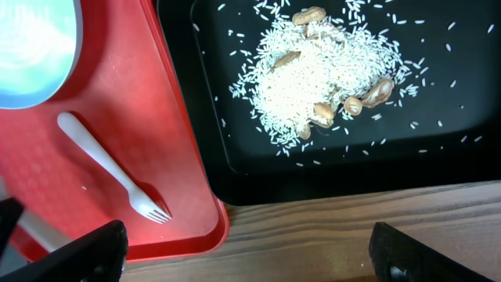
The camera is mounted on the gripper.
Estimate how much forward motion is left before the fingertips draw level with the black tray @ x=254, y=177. 5.8in
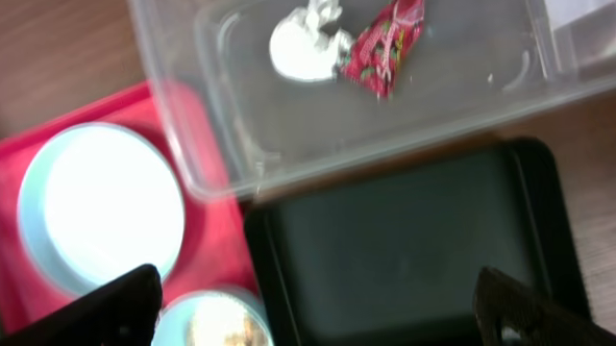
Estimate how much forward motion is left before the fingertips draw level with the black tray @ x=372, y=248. 7.6in
